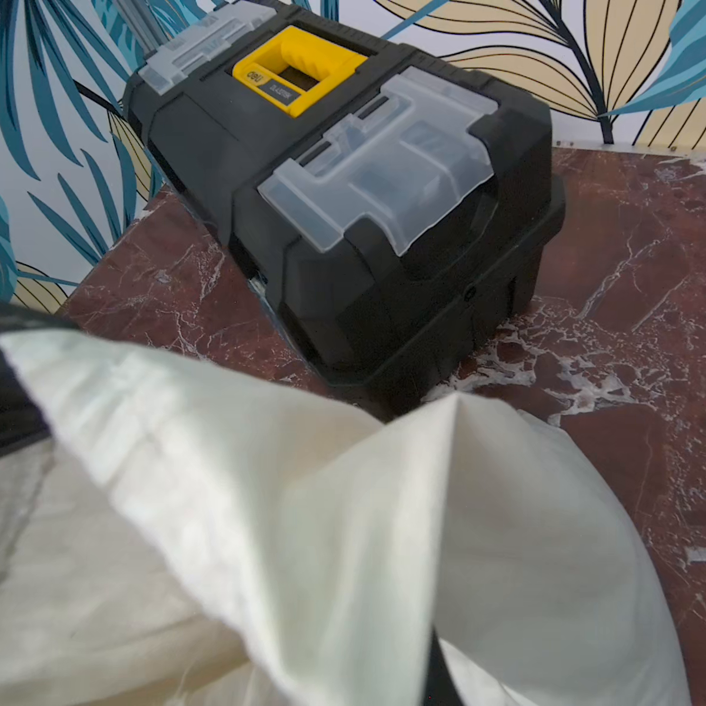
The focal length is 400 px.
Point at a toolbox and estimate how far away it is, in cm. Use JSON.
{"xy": [358, 160], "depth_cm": 23.1}
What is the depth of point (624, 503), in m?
0.28
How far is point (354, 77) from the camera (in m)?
0.28
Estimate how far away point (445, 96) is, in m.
0.24
